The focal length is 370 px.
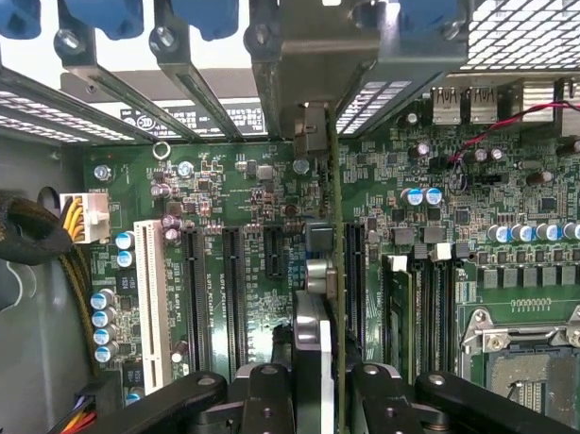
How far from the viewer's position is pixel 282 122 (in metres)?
0.146

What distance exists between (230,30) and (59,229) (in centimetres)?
12.0

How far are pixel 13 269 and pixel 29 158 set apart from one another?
4.8 cm

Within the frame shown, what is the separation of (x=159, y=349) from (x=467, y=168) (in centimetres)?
17.9

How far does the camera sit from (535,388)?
0.195 meters

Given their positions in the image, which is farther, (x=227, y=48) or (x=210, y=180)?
(x=210, y=180)

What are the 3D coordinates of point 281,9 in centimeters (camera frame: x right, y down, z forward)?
(-0.2, -4.3, 7.8)

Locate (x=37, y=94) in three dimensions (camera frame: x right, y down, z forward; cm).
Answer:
(-6.8, -3.3, 10.0)

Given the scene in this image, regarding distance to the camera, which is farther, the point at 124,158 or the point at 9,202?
the point at 124,158

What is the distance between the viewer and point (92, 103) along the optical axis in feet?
0.373

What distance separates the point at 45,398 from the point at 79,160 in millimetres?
111

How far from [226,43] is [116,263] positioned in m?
0.145

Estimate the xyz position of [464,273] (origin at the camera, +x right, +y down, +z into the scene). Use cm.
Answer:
(9.1, 2.9, 19.3)

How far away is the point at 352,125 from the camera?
0.511 feet

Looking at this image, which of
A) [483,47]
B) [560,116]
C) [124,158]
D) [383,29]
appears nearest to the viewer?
[383,29]

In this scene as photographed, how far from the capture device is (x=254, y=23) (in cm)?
7.8

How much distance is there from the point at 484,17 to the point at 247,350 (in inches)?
6.76

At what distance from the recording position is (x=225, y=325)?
19.1 centimetres

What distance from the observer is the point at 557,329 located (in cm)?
19.3

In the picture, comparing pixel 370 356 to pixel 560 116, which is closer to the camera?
pixel 560 116

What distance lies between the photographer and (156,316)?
0.181m

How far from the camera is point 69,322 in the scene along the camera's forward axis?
0.180 m

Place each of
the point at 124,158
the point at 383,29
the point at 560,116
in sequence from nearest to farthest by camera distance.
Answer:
the point at 383,29
the point at 560,116
the point at 124,158
